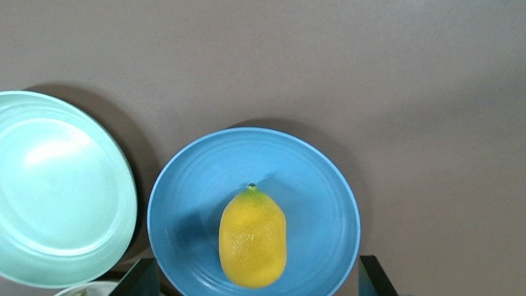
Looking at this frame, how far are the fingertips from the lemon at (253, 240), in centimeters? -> approx. 11.3 cm
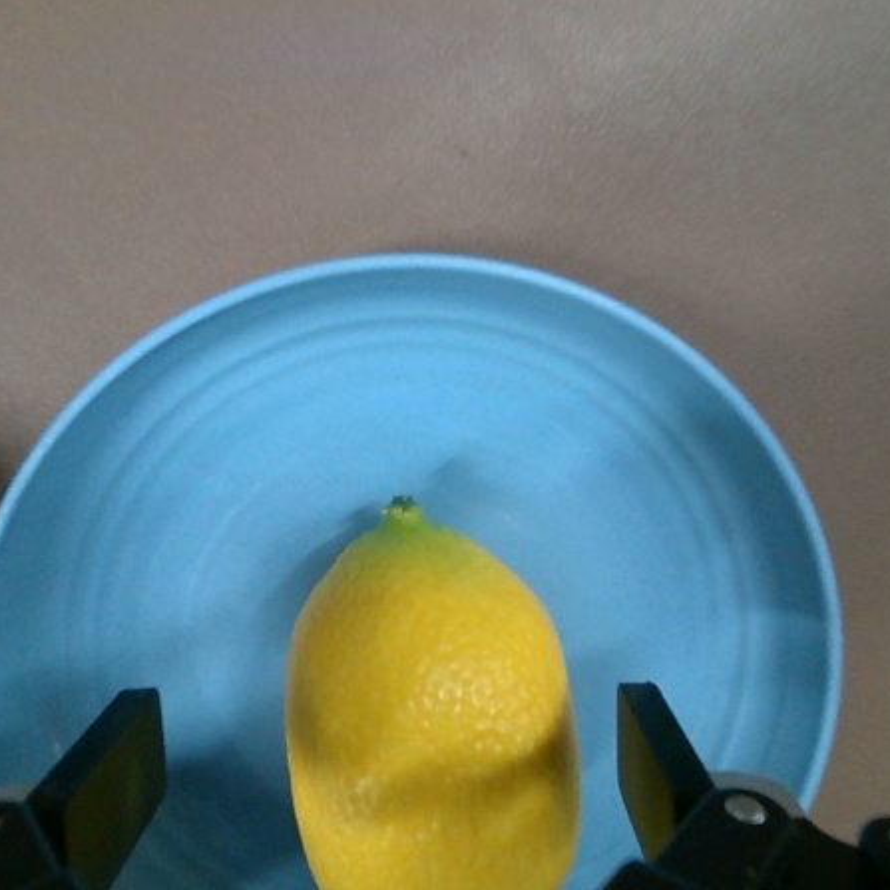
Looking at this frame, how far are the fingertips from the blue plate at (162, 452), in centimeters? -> approx. 7.2 cm
